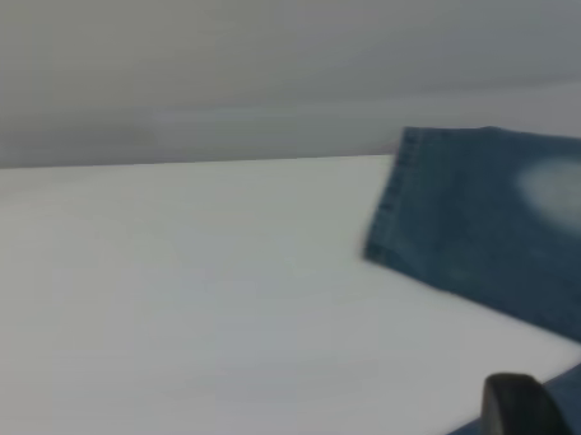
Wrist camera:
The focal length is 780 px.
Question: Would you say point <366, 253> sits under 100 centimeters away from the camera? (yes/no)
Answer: yes

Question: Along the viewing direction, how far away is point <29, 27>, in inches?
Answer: 29.3 inches

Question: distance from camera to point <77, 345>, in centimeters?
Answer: 62.5 centimeters

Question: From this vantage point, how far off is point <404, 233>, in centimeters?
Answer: 70.3 centimeters

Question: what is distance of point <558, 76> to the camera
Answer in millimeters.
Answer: 807 millimeters

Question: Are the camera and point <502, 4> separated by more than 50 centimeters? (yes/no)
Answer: yes

